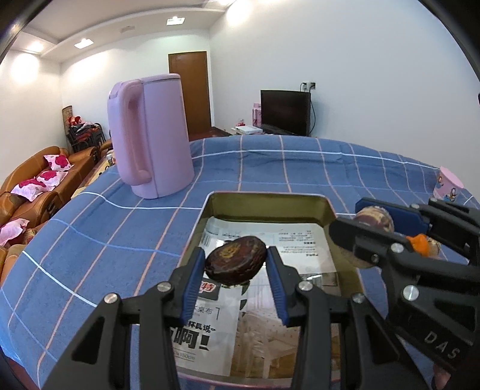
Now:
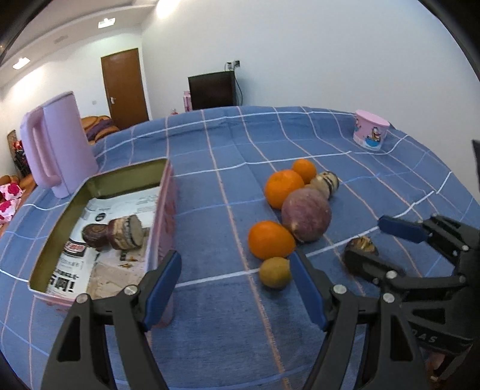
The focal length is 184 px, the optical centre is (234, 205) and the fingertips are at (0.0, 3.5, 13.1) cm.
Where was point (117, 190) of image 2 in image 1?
[244, 214]
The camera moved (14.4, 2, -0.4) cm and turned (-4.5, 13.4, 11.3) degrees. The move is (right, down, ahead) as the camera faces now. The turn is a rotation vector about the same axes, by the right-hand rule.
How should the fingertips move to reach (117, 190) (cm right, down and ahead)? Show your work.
Match in image 1: (244, 214)
Lens distortion: too large to triangulate
Depth ≈ 24.5 cm
Right of the camera ≈ -18.5 cm
Down from the camera ≈ -2.3 cm
Offset = (right, down, depth) − fingertips = (-18.5, -2.3, 24.5) − (0.0, 3.5, 13.1) = (-18.5, -5.8, 11.4) cm
Between the fingers? no
